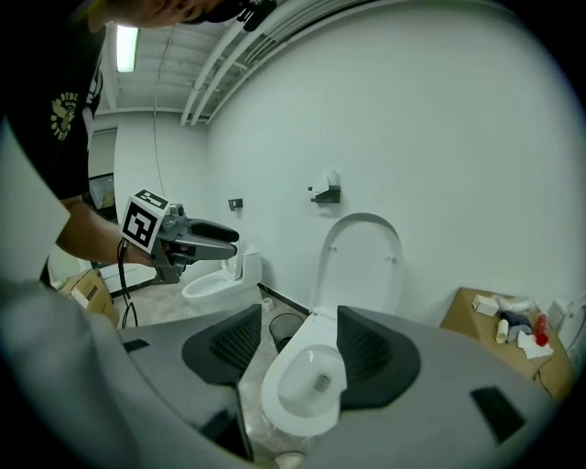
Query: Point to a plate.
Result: no plate in view
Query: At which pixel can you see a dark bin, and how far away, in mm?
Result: (x=286, y=329), 1074 mm
